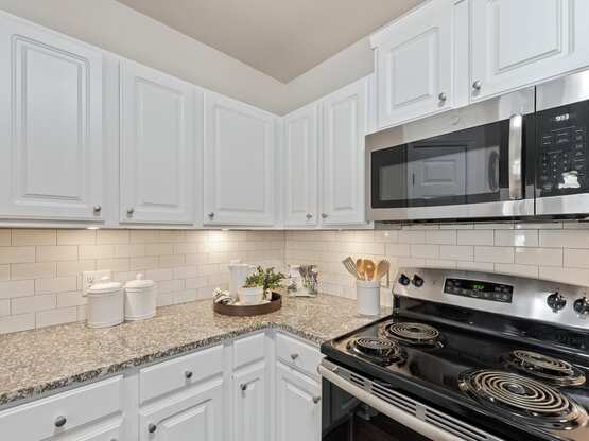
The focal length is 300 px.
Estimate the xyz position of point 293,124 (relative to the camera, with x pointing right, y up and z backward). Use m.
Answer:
(-0.01, 0.66, -2.04)

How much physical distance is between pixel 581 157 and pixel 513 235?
55 centimetres

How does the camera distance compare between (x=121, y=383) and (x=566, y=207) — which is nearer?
(x=566, y=207)

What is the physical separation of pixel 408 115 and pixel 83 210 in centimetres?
152

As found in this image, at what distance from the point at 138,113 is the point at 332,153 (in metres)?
1.05

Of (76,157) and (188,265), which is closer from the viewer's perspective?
(76,157)

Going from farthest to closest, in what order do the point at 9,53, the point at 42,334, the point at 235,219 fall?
the point at 235,219 > the point at 42,334 > the point at 9,53

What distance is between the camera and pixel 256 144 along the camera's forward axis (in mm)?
1961

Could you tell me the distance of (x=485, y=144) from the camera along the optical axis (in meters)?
1.09

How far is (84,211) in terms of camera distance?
1.30 meters

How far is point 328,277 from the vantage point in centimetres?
219

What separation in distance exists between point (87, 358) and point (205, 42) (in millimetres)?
2003

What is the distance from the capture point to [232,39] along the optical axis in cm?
201

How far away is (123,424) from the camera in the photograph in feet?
3.75

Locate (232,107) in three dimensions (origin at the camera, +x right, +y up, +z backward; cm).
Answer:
(-38, 70, -184)

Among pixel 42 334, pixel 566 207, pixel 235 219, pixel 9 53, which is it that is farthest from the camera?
pixel 235 219

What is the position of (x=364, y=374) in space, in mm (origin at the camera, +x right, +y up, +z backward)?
(254, -557, -1066)

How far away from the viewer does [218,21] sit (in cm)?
183

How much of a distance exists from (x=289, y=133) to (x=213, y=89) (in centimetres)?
65

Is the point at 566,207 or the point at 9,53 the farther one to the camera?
the point at 9,53

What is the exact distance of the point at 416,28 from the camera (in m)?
1.33

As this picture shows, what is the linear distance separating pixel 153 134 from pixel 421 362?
1.59 metres

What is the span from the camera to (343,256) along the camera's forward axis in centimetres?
209
